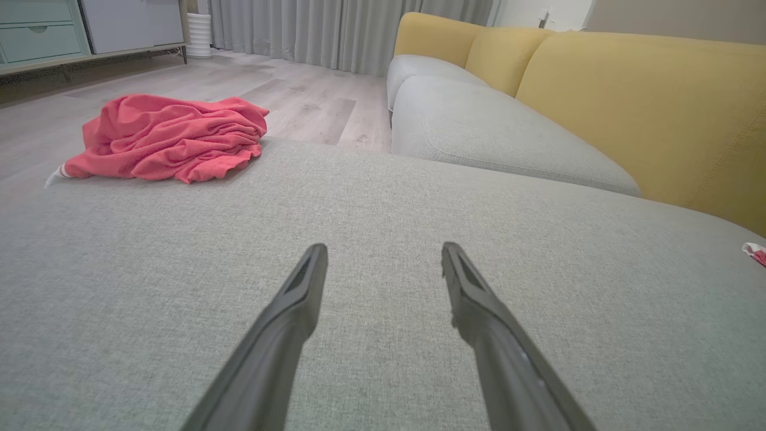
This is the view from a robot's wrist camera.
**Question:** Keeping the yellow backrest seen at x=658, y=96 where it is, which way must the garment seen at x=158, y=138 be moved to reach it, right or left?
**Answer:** right

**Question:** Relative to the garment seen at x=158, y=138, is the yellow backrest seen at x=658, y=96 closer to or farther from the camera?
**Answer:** farther

